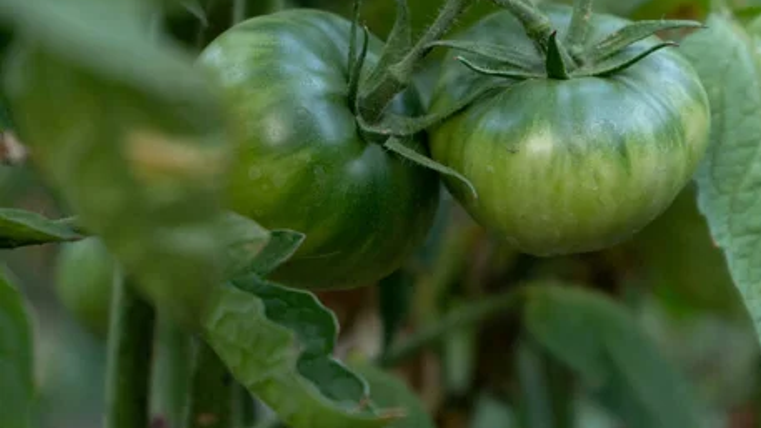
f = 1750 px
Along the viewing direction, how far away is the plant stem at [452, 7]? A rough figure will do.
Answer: 0.38 meters
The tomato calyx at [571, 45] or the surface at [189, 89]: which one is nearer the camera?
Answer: the surface at [189, 89]
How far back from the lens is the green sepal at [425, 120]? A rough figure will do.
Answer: 0.39 meters
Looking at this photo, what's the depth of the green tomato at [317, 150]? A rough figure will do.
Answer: 0.38 meters
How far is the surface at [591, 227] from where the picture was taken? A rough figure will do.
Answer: 0.38 meters
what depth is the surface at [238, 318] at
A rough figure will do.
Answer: 0.35 meters
